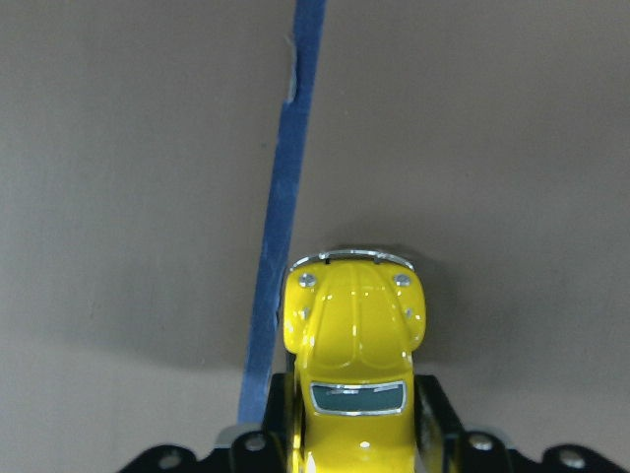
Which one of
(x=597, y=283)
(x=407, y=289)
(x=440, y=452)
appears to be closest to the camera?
(x=440, y=452)

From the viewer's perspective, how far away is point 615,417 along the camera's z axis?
181 mm

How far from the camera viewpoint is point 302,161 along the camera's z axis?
0.161 metres

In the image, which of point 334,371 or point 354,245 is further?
point 354,245

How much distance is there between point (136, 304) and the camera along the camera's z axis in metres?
0.166

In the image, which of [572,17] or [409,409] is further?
[572,17]

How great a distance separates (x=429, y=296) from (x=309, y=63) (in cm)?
9.4

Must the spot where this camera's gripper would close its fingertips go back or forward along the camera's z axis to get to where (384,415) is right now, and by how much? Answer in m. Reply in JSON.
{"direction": "back", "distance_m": 0.024}

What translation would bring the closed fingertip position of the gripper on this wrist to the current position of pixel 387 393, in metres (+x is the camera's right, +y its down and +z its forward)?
(0.009, -0.011, -0.022)

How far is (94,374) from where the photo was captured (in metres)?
0.169

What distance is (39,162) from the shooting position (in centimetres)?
15.8

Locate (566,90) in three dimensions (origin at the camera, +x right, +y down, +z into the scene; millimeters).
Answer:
(88, -52, 162)

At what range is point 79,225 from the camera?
0.530 ft

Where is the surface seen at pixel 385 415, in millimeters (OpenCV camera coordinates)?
(20, 54, 137)

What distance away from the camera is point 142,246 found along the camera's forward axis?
0.536 ft

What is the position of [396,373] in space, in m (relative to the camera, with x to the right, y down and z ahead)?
(0.024, 0.043, 0.140)

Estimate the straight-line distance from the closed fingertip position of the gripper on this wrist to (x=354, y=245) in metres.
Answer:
0.055

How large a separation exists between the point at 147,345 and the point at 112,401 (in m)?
0.026

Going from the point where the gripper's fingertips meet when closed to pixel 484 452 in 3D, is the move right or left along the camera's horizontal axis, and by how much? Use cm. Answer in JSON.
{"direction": "right", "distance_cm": 2.7}

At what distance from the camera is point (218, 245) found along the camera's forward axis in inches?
6.48

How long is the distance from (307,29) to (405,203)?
0.227ft

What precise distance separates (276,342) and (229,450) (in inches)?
2.47

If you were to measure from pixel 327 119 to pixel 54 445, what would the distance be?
0.524 ft

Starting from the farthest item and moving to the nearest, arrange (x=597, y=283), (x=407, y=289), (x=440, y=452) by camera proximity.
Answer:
(x=597, y=283), (x=407, y=289), (x=440, y=452)

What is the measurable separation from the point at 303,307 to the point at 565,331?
0.342ft

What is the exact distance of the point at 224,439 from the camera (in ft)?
0.382

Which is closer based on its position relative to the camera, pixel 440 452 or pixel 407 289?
pixel 440 452
